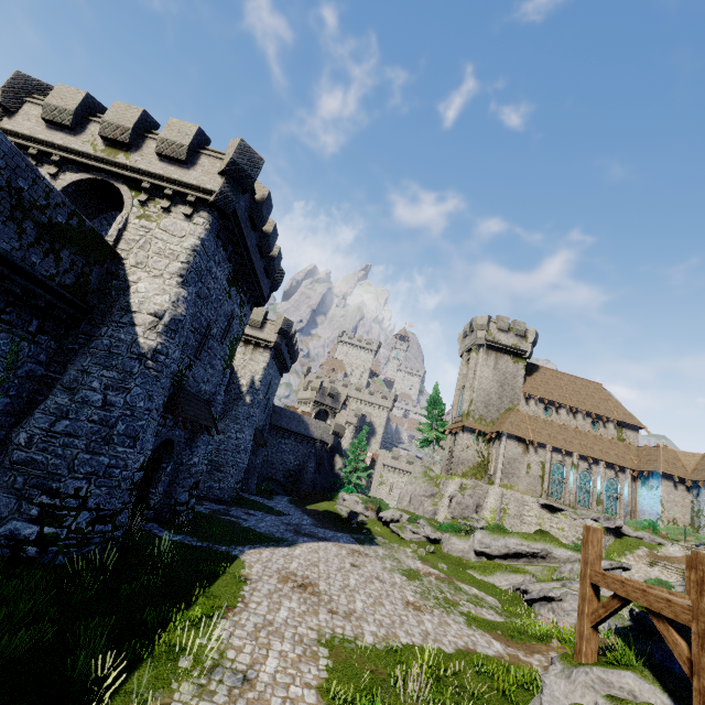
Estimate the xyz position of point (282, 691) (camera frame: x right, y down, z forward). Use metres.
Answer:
(-1.49, 7.21, 7.50)

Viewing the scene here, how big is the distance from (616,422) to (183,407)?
47.7 meters

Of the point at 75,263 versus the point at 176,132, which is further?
the point at 176,132

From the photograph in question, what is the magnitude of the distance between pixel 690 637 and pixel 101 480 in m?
17.1

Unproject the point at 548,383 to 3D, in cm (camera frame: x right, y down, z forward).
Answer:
(2489, 400, 4488)

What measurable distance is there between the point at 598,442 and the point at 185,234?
45.6 m

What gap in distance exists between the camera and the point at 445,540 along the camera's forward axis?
95.1 feet

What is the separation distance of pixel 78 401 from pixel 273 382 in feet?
90.2

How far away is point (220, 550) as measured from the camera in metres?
16.0

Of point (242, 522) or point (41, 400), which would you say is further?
point (242, 522)

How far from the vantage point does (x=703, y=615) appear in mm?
6504

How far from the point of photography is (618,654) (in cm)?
851

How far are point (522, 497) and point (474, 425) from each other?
8638mm

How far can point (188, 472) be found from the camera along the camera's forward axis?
1962 centimetres

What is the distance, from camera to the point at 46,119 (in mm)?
15047

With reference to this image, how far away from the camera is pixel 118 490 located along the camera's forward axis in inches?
478

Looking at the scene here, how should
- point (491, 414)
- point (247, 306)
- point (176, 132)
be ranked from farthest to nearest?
point (491, 414), point (247, 306), point (176, 132)

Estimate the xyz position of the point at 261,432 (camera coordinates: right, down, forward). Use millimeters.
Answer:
(-9982, 8772, 38719)

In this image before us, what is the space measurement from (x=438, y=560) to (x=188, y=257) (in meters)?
26.0

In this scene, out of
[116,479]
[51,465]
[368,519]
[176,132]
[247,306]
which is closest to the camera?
[51,465]

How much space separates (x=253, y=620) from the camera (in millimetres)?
10000

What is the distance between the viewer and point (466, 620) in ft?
50.5
